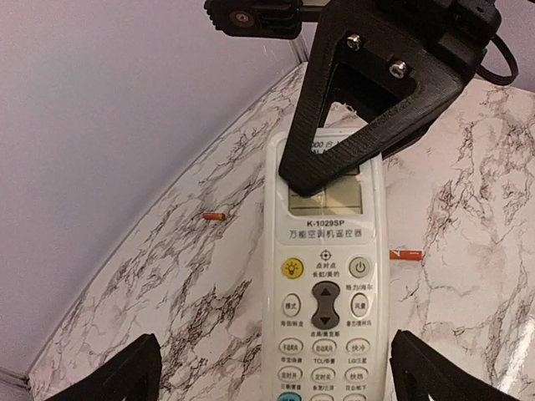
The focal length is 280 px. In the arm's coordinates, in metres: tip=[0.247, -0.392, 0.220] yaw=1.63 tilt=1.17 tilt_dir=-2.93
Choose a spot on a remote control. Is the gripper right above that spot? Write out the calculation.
Remote control: at (326, 246)
Going straight down, the gripper lands at: (278, 354)
Error right in the picture ≈ 0.025 m
Error up in the picture ≈ 0.035 m
Picture right, in the arm's axes = (cos(yaw), sin(yaw)) = (cos(1.63), sin(1.63)) = (-0.059, 0.998)
Picture up, in the arm's axes = (-sin(yaw), cos(yaw)) = (-0.998, -0.059)
Move = error right × picture right + error up × picture up = 0.025 × (-0.059, 0.998) + 0.035 × (-0.998, -0.059) = (-0.036, 0.023) m
New position = tip + move = (0.247, -0.392) + (-0.036, 0.023) = (0.211, -0.369) m
Length of the move = √((-0.036)² + 0.023²) = 0.043 m
Lined up (within 0.02 m)? 0.043 ≥ 0.02, so no
